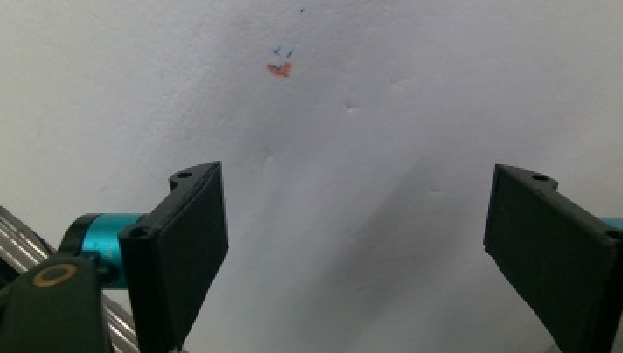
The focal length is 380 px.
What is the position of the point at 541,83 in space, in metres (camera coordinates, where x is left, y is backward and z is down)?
(-0.077, -0.123, -0.031)

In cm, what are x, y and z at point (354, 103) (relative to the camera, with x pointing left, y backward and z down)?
(-1.6, -13.7, -2.6)

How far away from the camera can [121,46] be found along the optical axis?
150 mm

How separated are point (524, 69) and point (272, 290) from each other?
127mm

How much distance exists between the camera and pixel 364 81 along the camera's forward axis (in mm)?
135

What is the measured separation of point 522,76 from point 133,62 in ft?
0.474

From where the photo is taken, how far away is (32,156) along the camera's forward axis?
170mm

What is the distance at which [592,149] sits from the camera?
125 millimetres

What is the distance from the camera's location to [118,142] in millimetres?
160

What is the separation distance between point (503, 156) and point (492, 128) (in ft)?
0.035

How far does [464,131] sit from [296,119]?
0.061 metres

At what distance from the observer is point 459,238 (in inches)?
5.52

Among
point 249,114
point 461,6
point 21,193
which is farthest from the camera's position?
point 21,193

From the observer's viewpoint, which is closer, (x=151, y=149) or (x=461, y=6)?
(x=461, y=6)

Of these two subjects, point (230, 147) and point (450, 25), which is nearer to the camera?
point (450, 25)

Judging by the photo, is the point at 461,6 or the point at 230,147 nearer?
the point at 461,6

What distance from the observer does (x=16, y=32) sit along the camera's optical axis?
0.518ft

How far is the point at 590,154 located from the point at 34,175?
224 millimetres

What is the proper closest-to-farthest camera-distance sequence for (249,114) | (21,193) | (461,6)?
(461,6)
(249,114)
(21,193)

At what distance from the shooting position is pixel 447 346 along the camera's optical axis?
0.150 metres

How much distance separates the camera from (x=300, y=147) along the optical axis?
0.476 feet

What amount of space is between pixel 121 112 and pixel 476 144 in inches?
5.50

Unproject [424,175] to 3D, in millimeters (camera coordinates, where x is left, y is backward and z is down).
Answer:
(-41, -138, 0)
